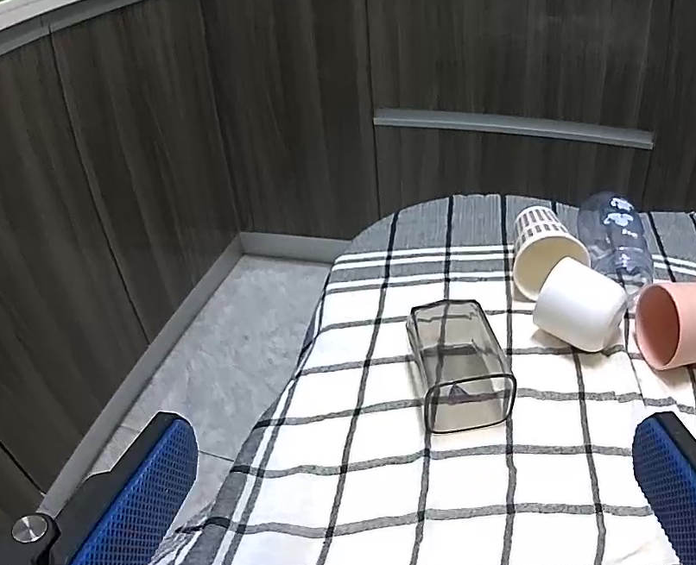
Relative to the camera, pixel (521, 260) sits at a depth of 46.2 cm.
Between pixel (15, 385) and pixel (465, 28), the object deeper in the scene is pixel (465, 28).
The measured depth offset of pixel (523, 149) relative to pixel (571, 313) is 60.9 cm.
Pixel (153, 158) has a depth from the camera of 98.3 cm.
